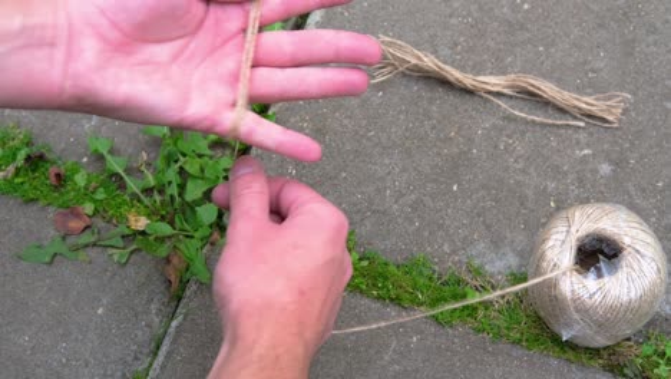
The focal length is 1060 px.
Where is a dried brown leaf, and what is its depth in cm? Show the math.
Pixel: (174, 270)
Opposite edges: (174, 293), (175, 251)
Span in the image = sqrt((175 - 174)^2 + (293 - 251)^2) = 42 px
True span: about 4.0 cm
Distance from the camera = focal length * true span / span in the image = 1060 * 4.0 / 42 = 101.0 cm
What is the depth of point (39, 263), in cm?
103.5
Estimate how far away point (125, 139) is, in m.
1.09
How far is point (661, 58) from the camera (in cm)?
107.7
